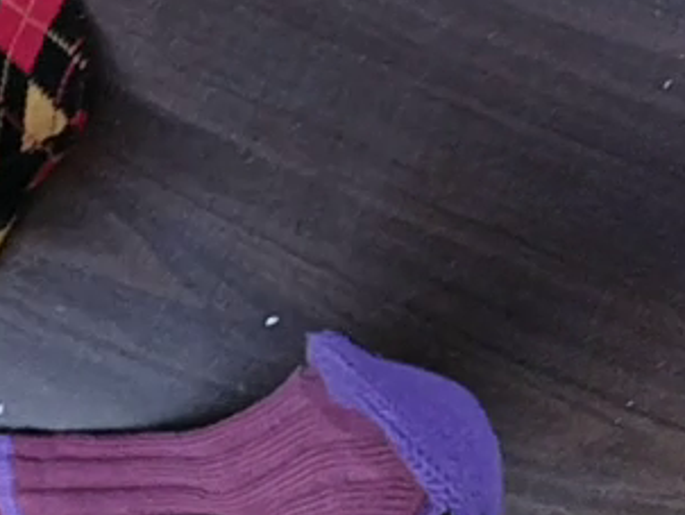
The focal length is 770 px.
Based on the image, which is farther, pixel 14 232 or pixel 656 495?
pixel 14 232

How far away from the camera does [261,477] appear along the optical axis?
9.59 inches

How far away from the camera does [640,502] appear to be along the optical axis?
24.3 cm

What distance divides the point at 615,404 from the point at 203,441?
0.14 m

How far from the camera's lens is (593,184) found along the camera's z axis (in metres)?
0.26

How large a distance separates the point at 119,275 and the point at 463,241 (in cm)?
12.0

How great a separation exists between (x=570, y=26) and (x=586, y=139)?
0.04 metres

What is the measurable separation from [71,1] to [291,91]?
0.312 ft

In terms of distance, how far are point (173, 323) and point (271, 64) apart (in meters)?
0.10

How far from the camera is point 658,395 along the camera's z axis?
9.70 inches

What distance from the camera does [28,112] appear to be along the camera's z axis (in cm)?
26.1

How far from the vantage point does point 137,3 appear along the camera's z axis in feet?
0.90

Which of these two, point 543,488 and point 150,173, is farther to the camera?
point 150,173

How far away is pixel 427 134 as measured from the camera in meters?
0.26

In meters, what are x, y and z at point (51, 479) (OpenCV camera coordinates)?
(-0.102, 0.079, 0.251)

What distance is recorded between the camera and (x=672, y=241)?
0.823 feet

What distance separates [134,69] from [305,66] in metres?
0.06

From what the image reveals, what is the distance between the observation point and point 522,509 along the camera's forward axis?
246 millimetres

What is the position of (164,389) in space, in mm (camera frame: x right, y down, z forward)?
(-62, 46, 260)

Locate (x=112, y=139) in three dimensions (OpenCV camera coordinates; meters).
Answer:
(-0.084, -0.041, 0.270)

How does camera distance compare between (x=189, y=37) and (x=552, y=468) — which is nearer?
(x=552, y=468)
